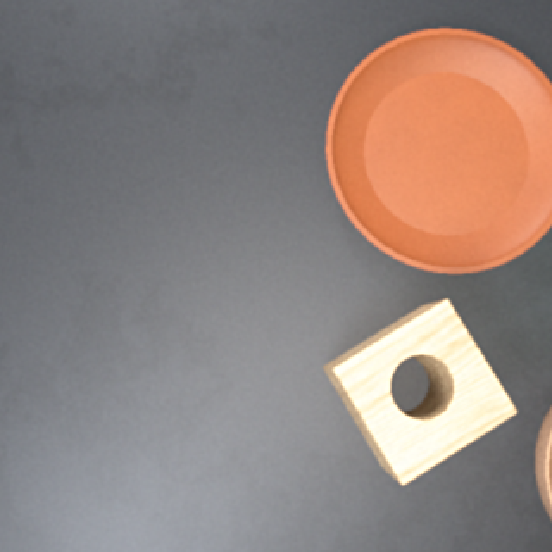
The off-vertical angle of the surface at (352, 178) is 66 deg.
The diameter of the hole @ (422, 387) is 1.3 in.
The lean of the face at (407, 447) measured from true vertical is 90 deg.
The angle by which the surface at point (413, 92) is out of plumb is 90 deg.
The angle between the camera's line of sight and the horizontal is 85 deg.
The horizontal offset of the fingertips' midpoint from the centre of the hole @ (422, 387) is 2.9 in.
